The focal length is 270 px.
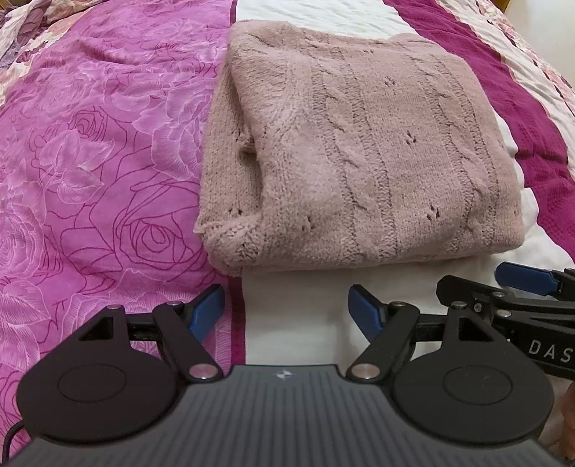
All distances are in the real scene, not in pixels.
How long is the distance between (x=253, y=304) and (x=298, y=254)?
5.7 centimetres

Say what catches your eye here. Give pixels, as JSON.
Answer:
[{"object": "dusty-pink cable-knit sweater", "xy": [359, 149]}, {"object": "pink rose-print band", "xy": [84, 161]}]

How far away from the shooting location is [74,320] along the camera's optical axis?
13.2cm

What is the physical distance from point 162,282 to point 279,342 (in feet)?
0.27

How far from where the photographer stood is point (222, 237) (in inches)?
4.70

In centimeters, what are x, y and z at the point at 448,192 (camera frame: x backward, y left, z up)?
(-13.5, -9.1, 2.3)

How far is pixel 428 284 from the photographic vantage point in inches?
6.70

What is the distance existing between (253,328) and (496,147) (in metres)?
0.20

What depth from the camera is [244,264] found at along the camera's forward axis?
12.2cm

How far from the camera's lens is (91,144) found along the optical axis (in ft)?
0.59

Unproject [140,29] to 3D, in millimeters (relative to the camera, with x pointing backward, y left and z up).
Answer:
(-279, 220, 304)

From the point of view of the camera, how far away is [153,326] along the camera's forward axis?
3.39 inches

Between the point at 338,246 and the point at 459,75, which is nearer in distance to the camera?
the point at 338,246

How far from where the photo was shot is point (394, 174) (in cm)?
14.0

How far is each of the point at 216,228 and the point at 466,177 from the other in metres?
0.14

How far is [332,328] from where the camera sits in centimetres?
15.8

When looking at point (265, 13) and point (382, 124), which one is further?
point (265, 13)

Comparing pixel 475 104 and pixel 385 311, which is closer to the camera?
pixel 385 311
